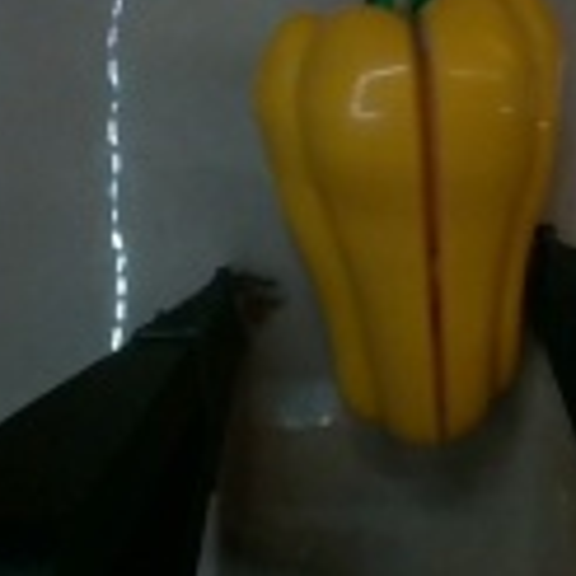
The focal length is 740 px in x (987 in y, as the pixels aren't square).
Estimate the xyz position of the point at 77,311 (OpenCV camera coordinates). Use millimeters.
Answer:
(-43, 3, 158)

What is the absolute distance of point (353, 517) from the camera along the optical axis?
15.4 cm

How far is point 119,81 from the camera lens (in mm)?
153

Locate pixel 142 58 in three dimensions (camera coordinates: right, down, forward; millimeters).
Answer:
(-30, -35, 152)

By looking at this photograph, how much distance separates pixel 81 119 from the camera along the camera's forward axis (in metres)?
0.15

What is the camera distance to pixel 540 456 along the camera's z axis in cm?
14.8

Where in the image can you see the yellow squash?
[428, 184]

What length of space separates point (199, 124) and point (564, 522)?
9.6 centimetres

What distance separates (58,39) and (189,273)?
45mm

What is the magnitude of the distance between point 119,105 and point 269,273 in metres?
0.04

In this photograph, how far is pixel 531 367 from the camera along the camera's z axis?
0.478ft

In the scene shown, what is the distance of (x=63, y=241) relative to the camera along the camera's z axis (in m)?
0.16

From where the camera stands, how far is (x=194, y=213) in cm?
15.4

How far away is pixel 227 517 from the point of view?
0.514ft

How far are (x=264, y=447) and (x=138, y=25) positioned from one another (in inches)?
2.74
